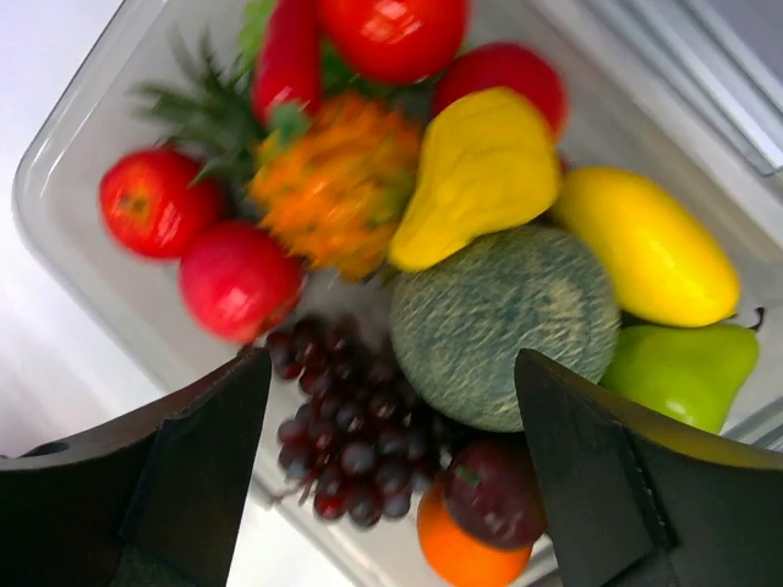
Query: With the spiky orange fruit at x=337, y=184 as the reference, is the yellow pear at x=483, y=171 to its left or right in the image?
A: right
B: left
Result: A: right
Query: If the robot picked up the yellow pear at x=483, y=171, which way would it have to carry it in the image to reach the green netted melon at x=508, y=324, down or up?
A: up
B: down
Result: B: down
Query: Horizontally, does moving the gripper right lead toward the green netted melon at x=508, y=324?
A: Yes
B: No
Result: A: Yes
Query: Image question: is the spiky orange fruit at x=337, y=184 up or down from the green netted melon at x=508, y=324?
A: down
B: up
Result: B: up
